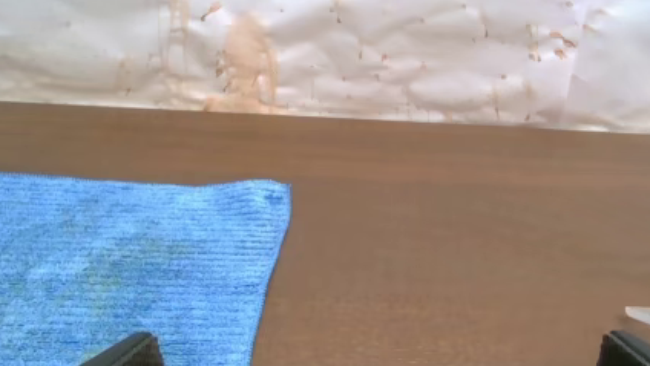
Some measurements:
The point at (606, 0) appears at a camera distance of 54 cm.
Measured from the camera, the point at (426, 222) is 43 cm away.
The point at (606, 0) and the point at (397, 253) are 40 cm apart.
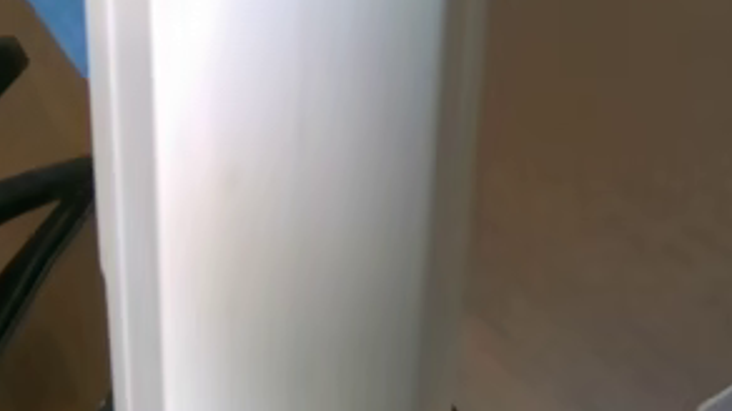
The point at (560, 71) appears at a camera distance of 47 cm.
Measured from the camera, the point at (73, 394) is 42 cm away.
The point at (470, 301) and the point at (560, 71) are 15 cm apart.
